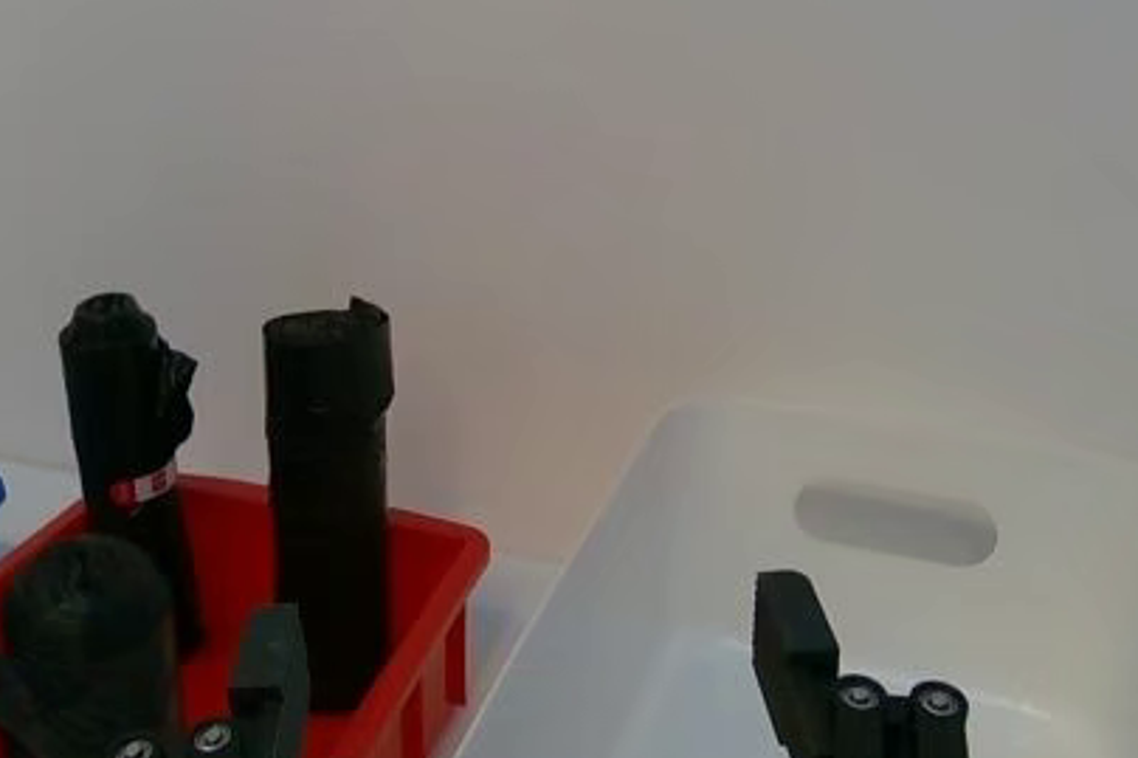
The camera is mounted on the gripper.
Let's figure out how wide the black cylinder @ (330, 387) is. I'd put it at 1.7 in.
